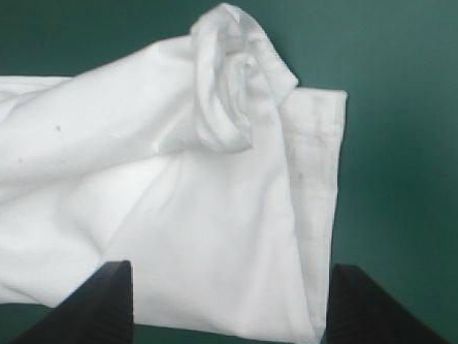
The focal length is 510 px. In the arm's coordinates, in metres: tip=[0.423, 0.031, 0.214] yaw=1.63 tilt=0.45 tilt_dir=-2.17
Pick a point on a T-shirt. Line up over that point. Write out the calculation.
T-shirt: at (155, 200)
Going straight down, the gripper lands at: (325, 210)
Error right in the image ≈ -0.083 m
Error up in the image ≈ 0.001 m
Image right, in the arm's axes = (cos(yaw), sin(yaw)) = (cos(1.63), sin(1.63)) = (-0.059, 0.998)
Image up, in the arm's axes = (-sin(yaw), cos(yaw)) = (-0.998, -0.059)
Move = error right · image right + error up · image up = -0.083 · (-0.059, 0.998) + 0.001 · (-0.998, -0.059) = (0.004, -0.083) m
Goal = tip + move = (0.423, 0.031) + (0.004, -0.083) = (0.427, -0.052) m
Length of the move = √(0.004² + (-0.083)²) = 0.083 m
Lined up before the move (within 0.02 m)? 0.083 ≥ 0.02, so no
